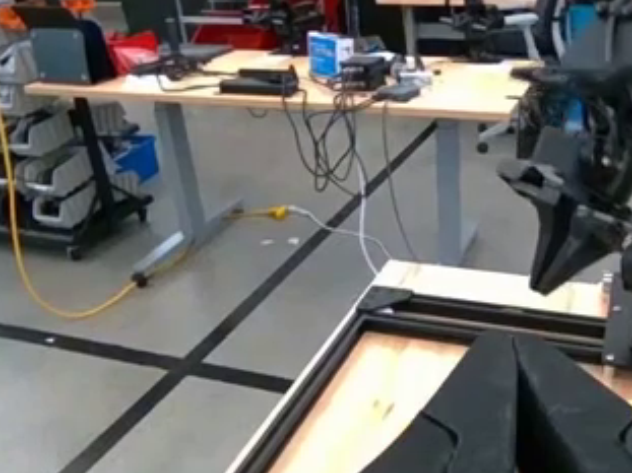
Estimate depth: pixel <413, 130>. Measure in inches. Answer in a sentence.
The distance from the camera to pixel <413, 130> is 161.3 in.
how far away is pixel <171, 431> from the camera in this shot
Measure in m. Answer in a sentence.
Looking through the camera, pixel <171, 431> is about 1.999 m away.
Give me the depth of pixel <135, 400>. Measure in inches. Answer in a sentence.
Relative to the camera, pixel <135, 400> sits at a depth of 84.7 in.
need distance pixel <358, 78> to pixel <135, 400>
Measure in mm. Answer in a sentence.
The distance of pixel <358, 78> from pixel <135, 400> is about 1239 mm.
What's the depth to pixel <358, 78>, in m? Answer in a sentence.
The depth of pixel <358, 78> is 2.206 m.
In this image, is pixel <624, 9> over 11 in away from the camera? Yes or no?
Yes.
